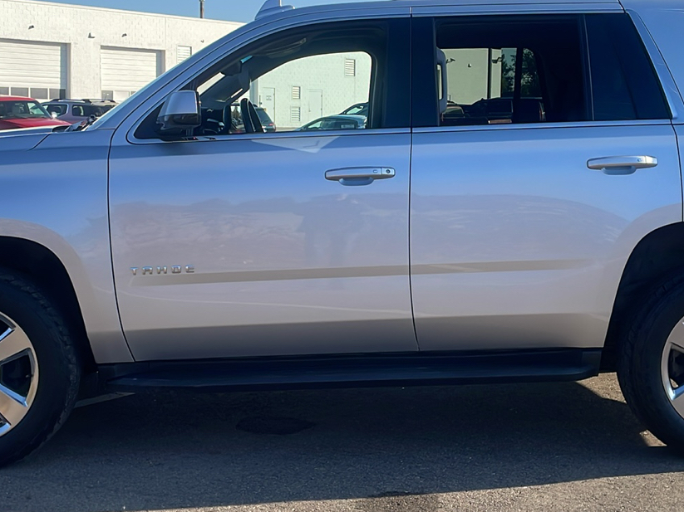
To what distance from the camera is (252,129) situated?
4.88 meters

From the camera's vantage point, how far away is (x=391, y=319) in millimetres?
4720

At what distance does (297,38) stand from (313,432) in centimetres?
187

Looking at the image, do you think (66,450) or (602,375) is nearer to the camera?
(66,450)

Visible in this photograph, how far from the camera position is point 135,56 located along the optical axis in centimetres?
6042

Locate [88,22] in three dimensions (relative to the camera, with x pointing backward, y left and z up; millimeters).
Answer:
(-57231, 13031, 12021)

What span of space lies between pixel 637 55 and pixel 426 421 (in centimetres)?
204

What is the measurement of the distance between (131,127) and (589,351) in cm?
222

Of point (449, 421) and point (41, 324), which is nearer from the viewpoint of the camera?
point (41, 324)

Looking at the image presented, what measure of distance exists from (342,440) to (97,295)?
1.35 meters

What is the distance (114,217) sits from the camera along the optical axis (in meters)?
4.66

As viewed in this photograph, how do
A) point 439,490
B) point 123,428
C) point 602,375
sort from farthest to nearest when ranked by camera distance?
point 602,375
point 123,428
point 439,490

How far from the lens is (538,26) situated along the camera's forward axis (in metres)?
5.02

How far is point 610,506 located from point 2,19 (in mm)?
54786

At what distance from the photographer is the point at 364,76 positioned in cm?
496

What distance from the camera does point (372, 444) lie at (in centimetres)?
514

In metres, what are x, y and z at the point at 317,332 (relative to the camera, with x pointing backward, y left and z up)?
(-4.75, 0.11, -0.33)

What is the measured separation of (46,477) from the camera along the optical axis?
15.4 ft

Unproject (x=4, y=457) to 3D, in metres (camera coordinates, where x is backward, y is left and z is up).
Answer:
(-4.74, 1.42, -0.85)

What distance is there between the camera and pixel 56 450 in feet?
16.8

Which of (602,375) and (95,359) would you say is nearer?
(95,359)

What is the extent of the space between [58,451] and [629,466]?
254cm

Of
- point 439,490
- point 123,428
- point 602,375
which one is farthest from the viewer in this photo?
point 602,375
